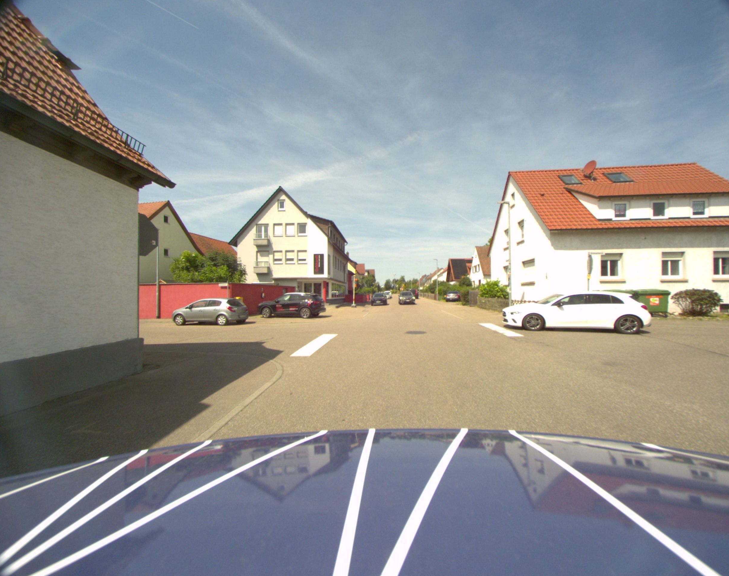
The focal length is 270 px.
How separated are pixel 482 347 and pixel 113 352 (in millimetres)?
8206

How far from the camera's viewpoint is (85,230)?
4438 millimetres

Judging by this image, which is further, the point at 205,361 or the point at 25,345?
the point at 205,361

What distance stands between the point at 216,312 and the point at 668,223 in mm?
23423

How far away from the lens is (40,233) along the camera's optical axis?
387 cm

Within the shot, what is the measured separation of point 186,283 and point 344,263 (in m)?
21.3

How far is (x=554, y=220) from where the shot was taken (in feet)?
47.1

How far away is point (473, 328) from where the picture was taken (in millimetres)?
11261

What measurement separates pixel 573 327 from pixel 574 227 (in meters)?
7.28

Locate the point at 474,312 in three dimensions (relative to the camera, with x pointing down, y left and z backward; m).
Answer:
(1.65, -7.49, -18.18)

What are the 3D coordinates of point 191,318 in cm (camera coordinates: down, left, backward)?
(158, 898, -1448)

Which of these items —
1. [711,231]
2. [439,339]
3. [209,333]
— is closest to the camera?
[439,339]

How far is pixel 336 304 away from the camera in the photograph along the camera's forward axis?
2954 centimetres

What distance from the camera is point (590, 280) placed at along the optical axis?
13.8m

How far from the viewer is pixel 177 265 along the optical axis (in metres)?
23.3

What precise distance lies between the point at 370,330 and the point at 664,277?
637 inches

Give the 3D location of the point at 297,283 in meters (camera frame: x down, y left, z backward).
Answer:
(-0.38, 6.68, -27.75)

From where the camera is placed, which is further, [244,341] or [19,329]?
[244,341]

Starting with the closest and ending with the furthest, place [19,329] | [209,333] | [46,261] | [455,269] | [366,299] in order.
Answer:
1. [19,329]
2. [46,261]
3. [209,333]
4. [366,299]
5. [455,269]

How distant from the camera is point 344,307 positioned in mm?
28261

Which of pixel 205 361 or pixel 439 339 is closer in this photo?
pixel 205 361

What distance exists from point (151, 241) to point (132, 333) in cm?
215

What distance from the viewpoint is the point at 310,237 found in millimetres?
27558
